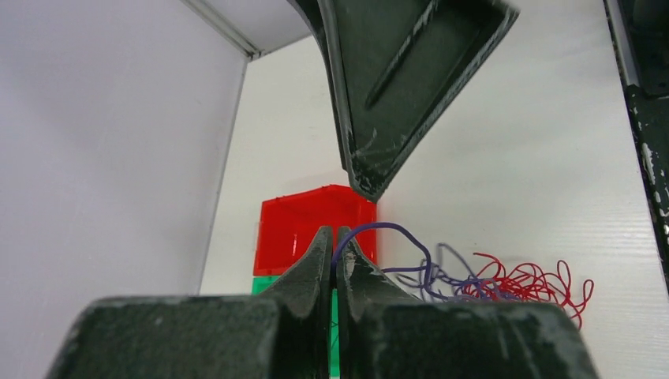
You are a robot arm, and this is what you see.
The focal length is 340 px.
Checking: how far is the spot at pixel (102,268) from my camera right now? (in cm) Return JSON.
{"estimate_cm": 56.7}
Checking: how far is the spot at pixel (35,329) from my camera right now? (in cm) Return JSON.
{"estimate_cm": 48.5}
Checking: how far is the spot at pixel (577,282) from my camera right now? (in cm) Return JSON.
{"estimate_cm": 36.0}
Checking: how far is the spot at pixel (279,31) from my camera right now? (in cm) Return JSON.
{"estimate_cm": 84.2}
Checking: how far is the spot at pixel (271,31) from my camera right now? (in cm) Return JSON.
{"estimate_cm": 84.4}
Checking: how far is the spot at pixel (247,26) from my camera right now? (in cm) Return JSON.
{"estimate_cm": 83.6}
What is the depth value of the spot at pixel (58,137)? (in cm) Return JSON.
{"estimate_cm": 53.5}
